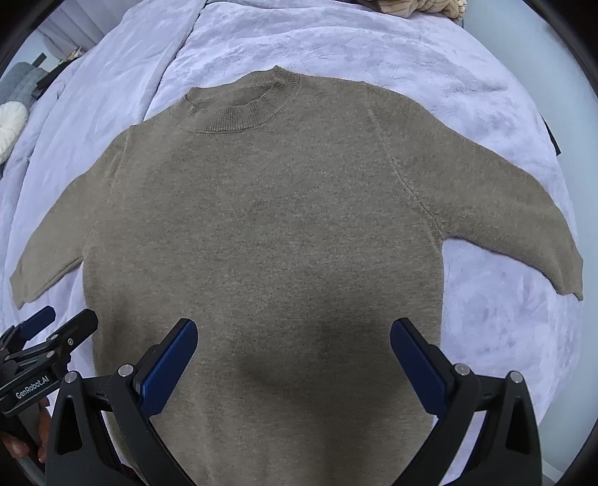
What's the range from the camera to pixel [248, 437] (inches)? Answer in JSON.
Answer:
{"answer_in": 7.0}
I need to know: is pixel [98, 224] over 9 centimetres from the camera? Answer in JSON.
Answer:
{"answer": true}
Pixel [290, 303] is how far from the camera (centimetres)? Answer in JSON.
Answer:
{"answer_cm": 19.8}
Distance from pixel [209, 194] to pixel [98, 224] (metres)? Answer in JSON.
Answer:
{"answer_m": 0.176}
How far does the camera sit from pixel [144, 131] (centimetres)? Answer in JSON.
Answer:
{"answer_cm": 23.6}
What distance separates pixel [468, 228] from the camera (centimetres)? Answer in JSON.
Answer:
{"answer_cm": 18.3}
